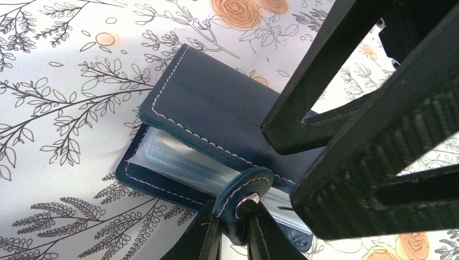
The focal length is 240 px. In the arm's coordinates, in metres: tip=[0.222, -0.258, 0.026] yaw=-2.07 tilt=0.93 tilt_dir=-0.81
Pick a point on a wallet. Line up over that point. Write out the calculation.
Wallet: at (200, 145)
Going straight down, the gripper lands at: (235, 214)
Offset right in the image ~ -0.022 m
Offset up in the image ~ 0.018 m
Image right, in the arm's axes = (cos(yaw), sin(yaw)) = (cos(-2.07), sin(-2.07)) = (-0.479, -0.878)
Image up, in the arm's axes = (-sin(yaw), cos(yaw)) = (0.878, -0.479)
Move = offset right * image right + offset up * image up = -0.022 * (-0.479, -0.878) + 0.018 * (0.878, -0.479) = (0.026, 0.011) m
Goal = tip + move = (0.222, -0.258) + (0.026, 0.011) = (0.248, -0.247) m
Length of the move = sqrt(0.026**2 + 0.011**2) = 0.028 m
Lined up before moving (within 0.02 m)? 0.028 >= 0.02, so no
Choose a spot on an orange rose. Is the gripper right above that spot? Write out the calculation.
Orange rose: at (238, 11)
Going straight down, the gripper lands at: (235, 214)
Offset right in the image ~ 0.011 m
Offset up in the image ~ 0.144 m
Image right, in the arm's axes = (cos(yaw), sin(yaw)) = (cos(-2.07), sin(-2.07)) = (-0.479, -0.878)
Image up, in the arm's axes = (-sin(yaw), cos(yaw)) = (0.878, -0.479)
Move = offset right * image right + offset up * image up = 0.011 * (-0.479, -0.878) + 0.144 * (0.878, -0.479) = (0.121, -0.079) m
Goal = tip + move = (0.222, -0.258) + (0.121, -0.079) = (0.343, -0.337) m
Length of the move = sqrt(0.121**2 + (-0.079)**2) = 0.145 m
Lined up (within 0.02 m)? 0.145 >= 0.02, so no
